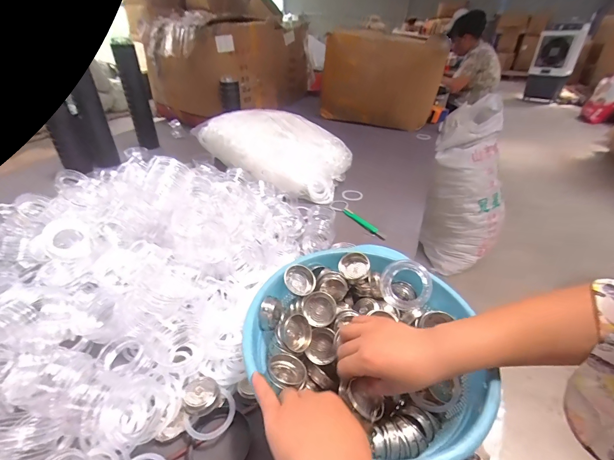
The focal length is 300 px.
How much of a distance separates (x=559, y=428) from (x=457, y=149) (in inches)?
42.17

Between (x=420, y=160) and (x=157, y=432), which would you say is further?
(x=420, y=160)

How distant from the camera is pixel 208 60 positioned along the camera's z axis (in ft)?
3.749

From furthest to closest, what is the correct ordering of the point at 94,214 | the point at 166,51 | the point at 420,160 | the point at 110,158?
the point at 420,160
the point at 166,51
the point at 110,158
the point at 94,214

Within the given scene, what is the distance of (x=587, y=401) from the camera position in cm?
28.1

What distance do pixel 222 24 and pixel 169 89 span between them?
14.61 inches

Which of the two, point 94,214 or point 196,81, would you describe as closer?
point 94,214

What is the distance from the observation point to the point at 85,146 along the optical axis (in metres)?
0.918

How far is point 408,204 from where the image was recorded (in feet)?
5.345

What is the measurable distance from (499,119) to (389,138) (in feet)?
1.643

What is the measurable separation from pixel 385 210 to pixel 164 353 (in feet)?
4.737

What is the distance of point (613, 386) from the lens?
26.7 cm

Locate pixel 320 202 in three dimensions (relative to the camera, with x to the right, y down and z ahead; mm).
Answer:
(38, -75, 824)

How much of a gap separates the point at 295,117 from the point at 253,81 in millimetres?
481

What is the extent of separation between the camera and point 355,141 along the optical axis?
4.882 feet

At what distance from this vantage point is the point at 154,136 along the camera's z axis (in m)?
1.115

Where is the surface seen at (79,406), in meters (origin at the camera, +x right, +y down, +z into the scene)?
(-0.250, 0.194, 0.332)

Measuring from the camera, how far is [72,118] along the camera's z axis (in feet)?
2.862

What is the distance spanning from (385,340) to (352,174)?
4.419 feet

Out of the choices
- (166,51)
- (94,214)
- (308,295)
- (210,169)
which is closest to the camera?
(308,295)

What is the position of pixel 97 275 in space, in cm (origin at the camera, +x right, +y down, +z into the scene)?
(-32.5, 7.0, 47.0)

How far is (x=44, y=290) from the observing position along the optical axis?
0.449m

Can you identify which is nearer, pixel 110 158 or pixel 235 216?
pixel 235 216
